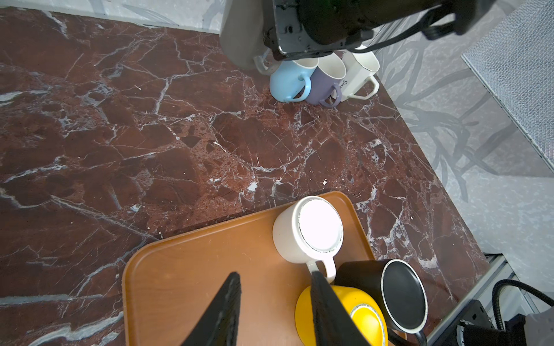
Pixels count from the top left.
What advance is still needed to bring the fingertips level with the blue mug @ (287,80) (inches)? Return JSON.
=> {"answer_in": 14.4}
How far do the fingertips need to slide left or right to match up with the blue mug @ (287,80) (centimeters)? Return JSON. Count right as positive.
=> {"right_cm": 2.9}
